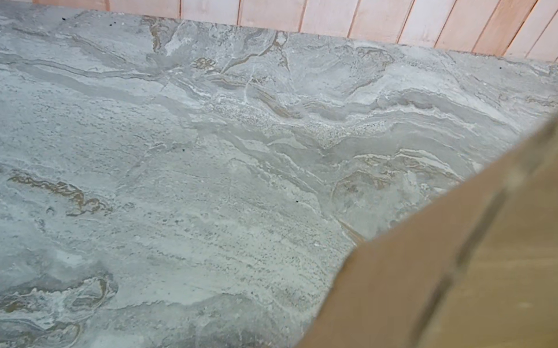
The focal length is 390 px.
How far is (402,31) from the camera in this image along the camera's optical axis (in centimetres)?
51.9

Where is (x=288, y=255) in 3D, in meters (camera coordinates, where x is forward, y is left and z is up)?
(0.307, -0.009, -0.059)

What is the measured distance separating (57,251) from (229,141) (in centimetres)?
14.9

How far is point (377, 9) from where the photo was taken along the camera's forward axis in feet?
1.608

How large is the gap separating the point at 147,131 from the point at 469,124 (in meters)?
0.358

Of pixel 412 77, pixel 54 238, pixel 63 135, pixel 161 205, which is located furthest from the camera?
pixel 412 77

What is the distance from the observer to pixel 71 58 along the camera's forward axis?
386 mm

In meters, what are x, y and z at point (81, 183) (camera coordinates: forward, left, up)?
(0.315, 0.143, -0.006)

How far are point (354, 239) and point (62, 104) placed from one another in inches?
10.49

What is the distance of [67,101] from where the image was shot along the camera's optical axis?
1.171 ft

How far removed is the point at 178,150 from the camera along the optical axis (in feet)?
1.139

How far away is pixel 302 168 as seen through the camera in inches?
14.20

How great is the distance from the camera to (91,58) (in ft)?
1.286

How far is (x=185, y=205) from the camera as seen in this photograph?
0.318 metres

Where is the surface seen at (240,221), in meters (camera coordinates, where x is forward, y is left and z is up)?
(0.318, 0.028, -0.035)

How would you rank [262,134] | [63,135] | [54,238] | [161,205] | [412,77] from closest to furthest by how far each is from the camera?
[54,238], [161,205], [63,135], [262,134], [412,77]

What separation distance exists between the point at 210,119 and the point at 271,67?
0.340 ft

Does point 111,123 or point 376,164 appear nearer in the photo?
point 111,123

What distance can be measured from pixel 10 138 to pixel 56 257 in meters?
0.105

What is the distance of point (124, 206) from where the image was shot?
1.016 feet

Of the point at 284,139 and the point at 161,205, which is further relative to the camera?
the point at 284,139

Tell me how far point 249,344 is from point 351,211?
5.29 inches

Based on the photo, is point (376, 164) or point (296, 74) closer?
point (376, 164)
